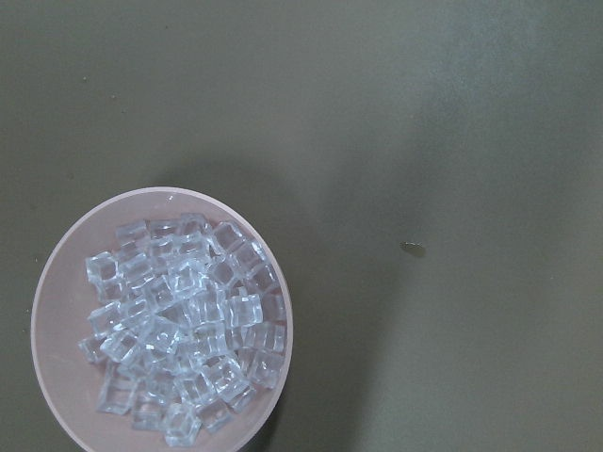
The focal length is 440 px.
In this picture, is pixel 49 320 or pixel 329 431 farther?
pixel 329 431

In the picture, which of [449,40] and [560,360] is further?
[449,40]

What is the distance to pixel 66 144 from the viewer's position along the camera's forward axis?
0.448 metres

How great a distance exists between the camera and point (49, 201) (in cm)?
44.5

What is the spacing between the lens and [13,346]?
0.437 m

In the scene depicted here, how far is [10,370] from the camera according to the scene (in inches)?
17.12

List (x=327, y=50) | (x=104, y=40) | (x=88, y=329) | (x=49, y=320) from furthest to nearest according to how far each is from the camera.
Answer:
(x=104, y=40) → (x=327, y=50) → (x=88, y=329) → (x=49, y=320)

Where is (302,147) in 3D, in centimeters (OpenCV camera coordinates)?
(0.0, -7.1, 39.8)

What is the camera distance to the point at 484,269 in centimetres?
35.7

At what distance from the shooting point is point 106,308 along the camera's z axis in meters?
0.354

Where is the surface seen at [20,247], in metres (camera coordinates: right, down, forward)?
(-0.290, 0.023, 0.447)

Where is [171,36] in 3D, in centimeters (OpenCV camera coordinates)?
(-13.2, -18.9, 43.7)

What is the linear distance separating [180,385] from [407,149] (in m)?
0.270

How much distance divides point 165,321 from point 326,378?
0.143 metres

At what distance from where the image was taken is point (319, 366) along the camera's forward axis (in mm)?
376

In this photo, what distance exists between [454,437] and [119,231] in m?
0.318

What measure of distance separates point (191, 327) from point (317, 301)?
109mm

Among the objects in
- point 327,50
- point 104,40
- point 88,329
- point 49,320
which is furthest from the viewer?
point 104,40

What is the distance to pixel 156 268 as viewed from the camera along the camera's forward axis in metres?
0.350

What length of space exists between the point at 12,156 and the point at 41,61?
0.107 metres

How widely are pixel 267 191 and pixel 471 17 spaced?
23.6 centimetres

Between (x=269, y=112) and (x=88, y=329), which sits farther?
(x=269, y=112)

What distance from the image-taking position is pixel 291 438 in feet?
1.227
